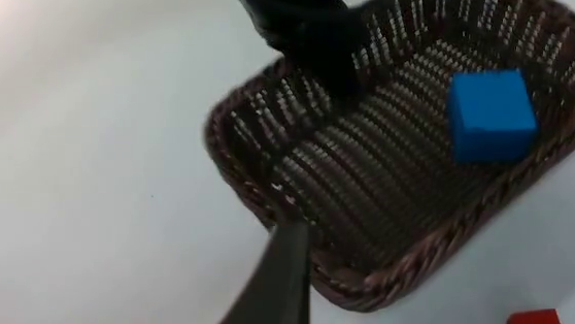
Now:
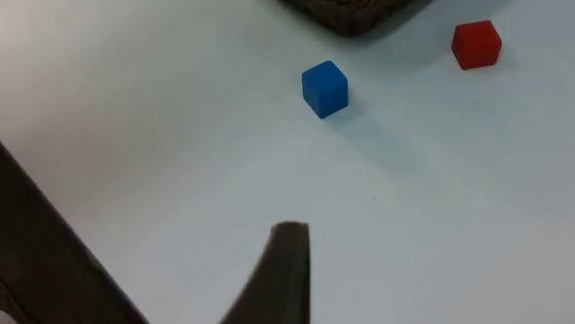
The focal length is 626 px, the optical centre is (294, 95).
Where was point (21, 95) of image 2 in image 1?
out of view
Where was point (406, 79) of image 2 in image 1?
out of view
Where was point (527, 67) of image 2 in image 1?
out of view
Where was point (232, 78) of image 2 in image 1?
out of view
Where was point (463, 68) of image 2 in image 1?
out of view
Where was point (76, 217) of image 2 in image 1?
out of view
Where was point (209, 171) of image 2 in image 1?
out of view
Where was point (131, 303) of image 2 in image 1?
out of view
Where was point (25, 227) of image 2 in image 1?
hidden
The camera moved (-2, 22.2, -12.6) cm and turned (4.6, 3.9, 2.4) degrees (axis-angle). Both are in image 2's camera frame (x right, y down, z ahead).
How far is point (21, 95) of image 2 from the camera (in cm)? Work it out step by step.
Same point in image 1: out of view, so can't triangulate
Depth: about 53.0 cm
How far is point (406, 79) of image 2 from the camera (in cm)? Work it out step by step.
Same point in image 1: out of view, so can't triangulate
Depth: about 52.8 cm
